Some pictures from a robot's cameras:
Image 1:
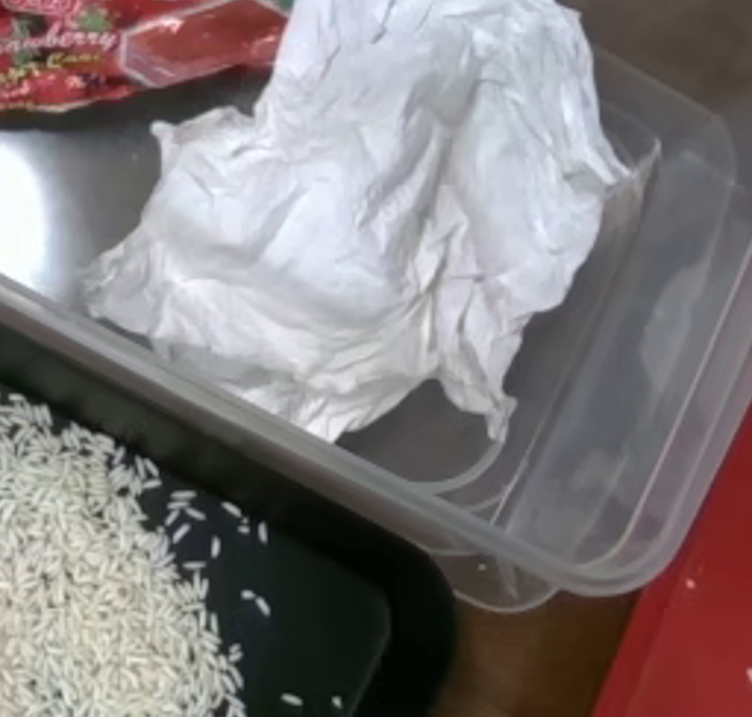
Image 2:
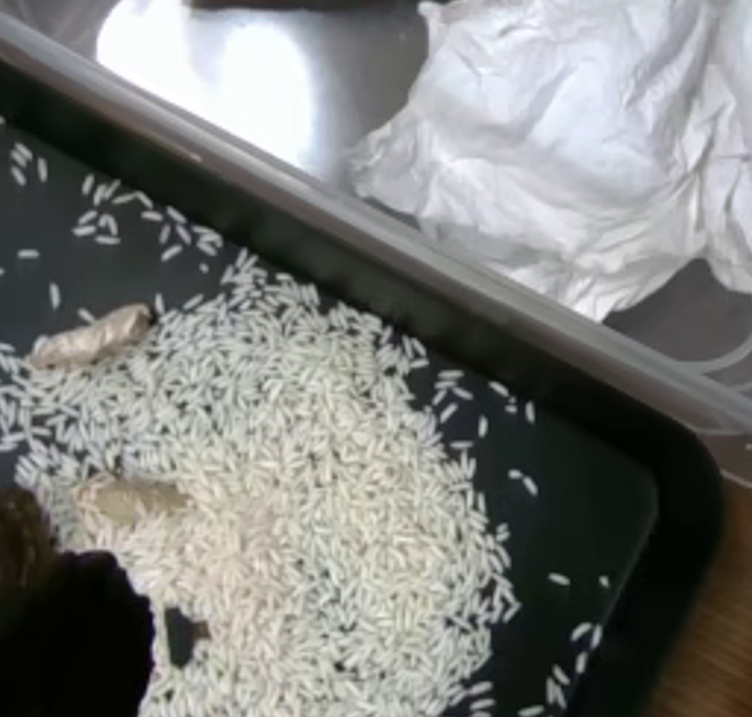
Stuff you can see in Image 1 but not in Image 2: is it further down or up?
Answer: up
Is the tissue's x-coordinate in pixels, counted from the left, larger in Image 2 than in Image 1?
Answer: yes
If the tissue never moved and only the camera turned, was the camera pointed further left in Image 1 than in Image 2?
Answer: no
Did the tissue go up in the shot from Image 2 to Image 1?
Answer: no
